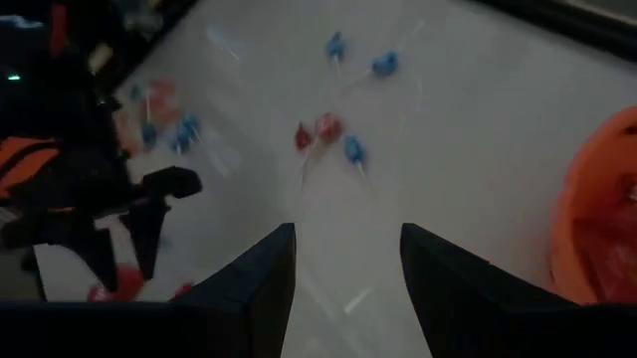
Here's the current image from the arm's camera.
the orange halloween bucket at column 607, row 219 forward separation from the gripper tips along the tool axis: 11.4 cm
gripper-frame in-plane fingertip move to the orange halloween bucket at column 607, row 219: right by 20.0 cm, then down by 5.3 cm
